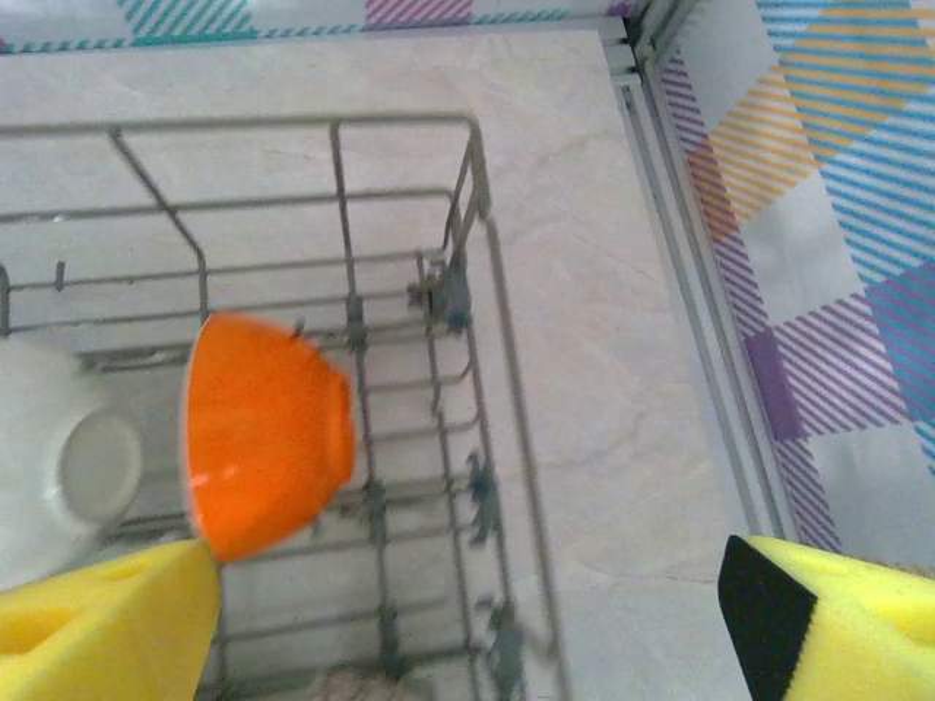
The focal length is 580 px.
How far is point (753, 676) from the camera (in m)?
0.085
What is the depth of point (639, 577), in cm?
37.7
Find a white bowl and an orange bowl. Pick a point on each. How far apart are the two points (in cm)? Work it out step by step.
White bowl: at (66, 475), depth ≈ 23.1 cm
Orange bowl: at (271, 431), depth ≈ 23.5 cm
Offset in the image plane ≈ 8.4 cm
Depth offset = 23.5 - 23.1 = 0.4 cm
Straight-line distance = √(offset in the image plane² + depth offset²) = √(8.4² + 0.4²) = 8.4 cm
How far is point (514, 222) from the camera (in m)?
0.426
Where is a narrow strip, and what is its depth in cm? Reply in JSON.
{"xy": [614, 336], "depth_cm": 41.5}
